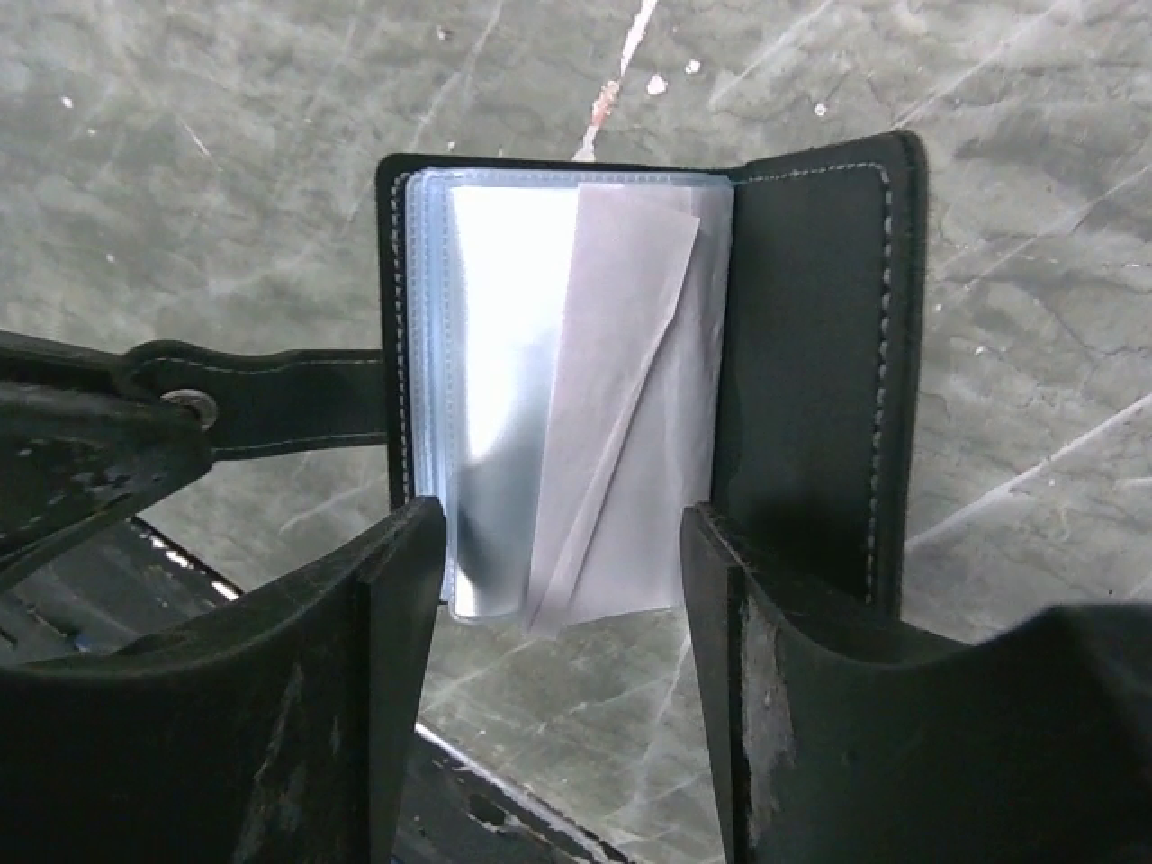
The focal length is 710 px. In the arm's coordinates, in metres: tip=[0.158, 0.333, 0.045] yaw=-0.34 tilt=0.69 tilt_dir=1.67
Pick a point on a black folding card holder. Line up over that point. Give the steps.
Black folding card holder: at (814, 342)
Going straight down, the gripper lands at: (574, 506)
Gap right in the image: about 0.046 m
Gap up in the image: about 0.038 m
Image right, in the arm's axes = (cos(yaw), sin(yaw)) = (cos(-0.34), sin(-0.34)) = (0.943, -0.333)
Image up, in the arm's axes = (-sin(yaw), cos(yaw)) = (0.333, 0.943)
Move = gap right * image right + gap up * image up = 0.046 * (0.943, -0.333) + 0.038 * (0.333, 0.943) = (0.056, 0.021) m
Goal = tip + move = (0.158, 0.333) + (0.056, 0.021) = (0.214, 0.354) m
Distance to move = sqrt(0.056^2 + 0.021^2) = 0.060 m
Already lined up (within 0.02 m)? 0.060 >= 0.02, so no
